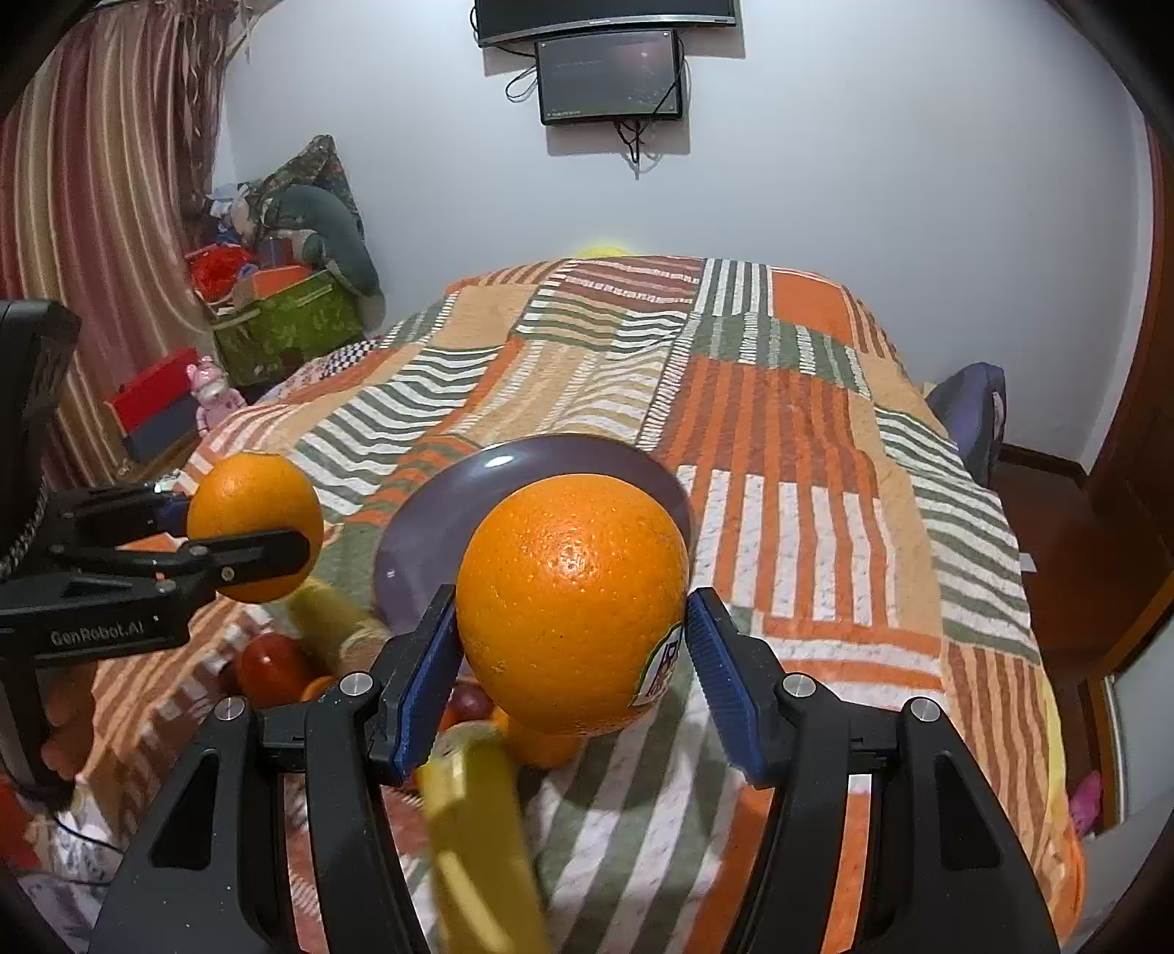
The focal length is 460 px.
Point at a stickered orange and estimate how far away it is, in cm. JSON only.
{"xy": [572, 577], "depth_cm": 9.4}
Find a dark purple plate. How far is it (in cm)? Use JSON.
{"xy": [430, 531], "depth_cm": 28.9}
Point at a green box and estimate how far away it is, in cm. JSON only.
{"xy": [266, 339], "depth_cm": 120.3}
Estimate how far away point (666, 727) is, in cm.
17.3
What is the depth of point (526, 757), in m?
0.153
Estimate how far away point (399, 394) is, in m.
0.468
